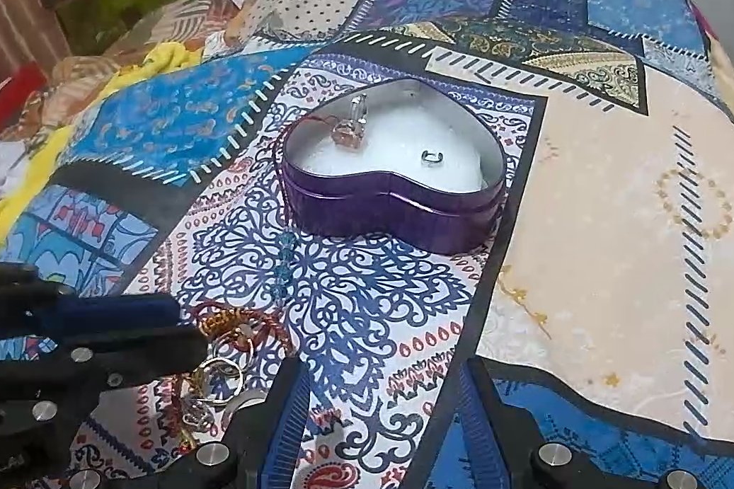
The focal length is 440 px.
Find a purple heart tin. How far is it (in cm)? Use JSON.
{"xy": [440, 203], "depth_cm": 17.2}
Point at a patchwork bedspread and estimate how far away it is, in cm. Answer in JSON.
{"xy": [652, 296], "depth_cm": 17.1}
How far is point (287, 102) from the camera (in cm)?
27.0
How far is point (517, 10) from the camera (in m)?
0.52
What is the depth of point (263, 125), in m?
0.27
